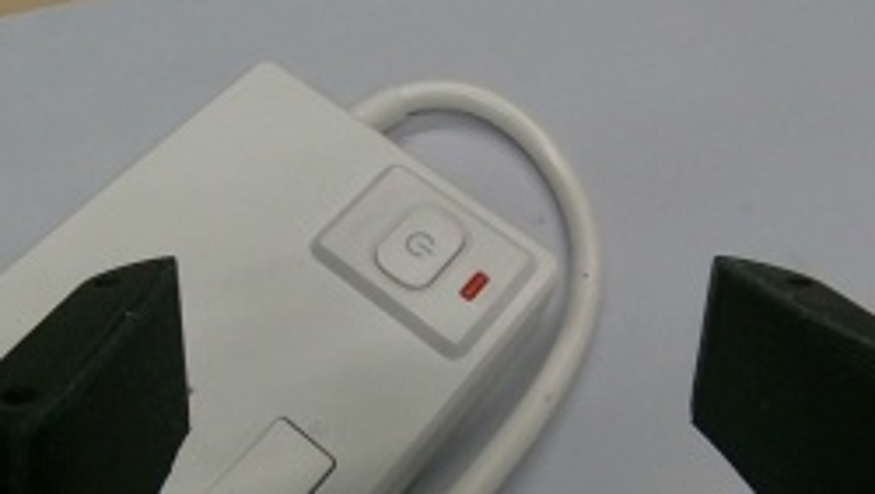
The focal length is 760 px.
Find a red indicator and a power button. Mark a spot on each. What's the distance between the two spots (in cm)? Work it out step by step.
Red indicator: at (477, 289), depth ≈ 15.0 cm
Power button: at (414, 250), depth ≈ 15.4 cm
Gap across the image ≈ 1.5 cm
Depth gap = 15.4 - 15.0 = 0.4 cm
Straight-line distance = √(gap across the image² + depth gap²) = √(1.5² + 0.4²) = 1.6 cm
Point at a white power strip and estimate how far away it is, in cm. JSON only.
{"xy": [229, 460], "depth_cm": 13.6}
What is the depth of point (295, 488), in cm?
13.4
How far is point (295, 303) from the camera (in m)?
0.15
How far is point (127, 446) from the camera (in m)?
0.08
